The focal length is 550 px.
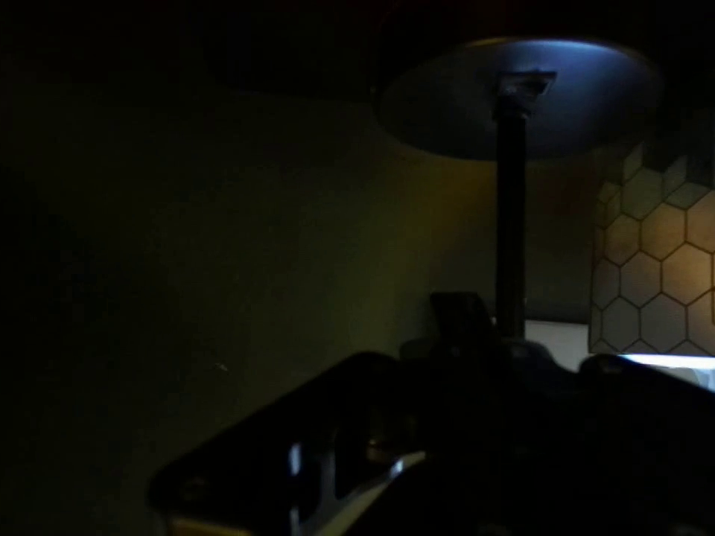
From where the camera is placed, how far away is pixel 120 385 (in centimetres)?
39.1

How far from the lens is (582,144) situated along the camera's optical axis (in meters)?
0.256

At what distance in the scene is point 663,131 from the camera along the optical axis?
0.261 metres

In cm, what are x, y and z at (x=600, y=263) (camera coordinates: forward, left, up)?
(28.7, -12.7, 0.3)

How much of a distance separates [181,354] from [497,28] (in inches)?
12.09

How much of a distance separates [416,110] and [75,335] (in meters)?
0.292

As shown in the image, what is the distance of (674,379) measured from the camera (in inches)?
4.59

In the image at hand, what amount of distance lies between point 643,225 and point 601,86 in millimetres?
88

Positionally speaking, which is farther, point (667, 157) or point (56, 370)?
point (56, 370)

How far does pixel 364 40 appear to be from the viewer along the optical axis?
9.35 inches

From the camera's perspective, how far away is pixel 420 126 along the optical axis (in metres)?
0.245

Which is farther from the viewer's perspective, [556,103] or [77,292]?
[77,292]

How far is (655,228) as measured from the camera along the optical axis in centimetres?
25.7

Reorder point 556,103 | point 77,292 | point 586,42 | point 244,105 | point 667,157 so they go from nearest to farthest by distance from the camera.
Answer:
point 586,42, point 556,103, point 667,157, point 244,105, point 77,292

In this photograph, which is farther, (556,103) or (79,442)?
(79,442)

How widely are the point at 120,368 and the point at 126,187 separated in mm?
129

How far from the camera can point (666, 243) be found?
25.0cm

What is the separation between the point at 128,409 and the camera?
1.295 feet

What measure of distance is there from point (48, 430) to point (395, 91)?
1.144 feet

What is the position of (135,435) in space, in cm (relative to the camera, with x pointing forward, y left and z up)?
(39.9, 16.3, -12.3)

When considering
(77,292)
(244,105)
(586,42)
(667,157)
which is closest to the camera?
(586,42)

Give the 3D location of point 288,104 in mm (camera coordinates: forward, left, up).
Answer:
(330, 42, 99)

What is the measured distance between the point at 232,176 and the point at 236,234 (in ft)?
0.131
